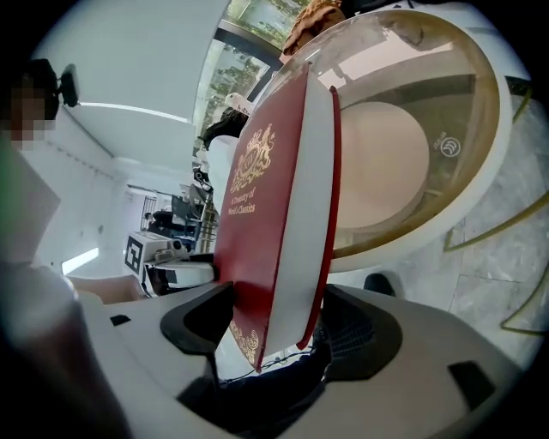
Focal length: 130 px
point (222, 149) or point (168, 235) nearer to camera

point (222, 149)

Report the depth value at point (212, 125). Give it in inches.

about 24.6 in

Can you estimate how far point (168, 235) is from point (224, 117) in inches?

about 147.6 in

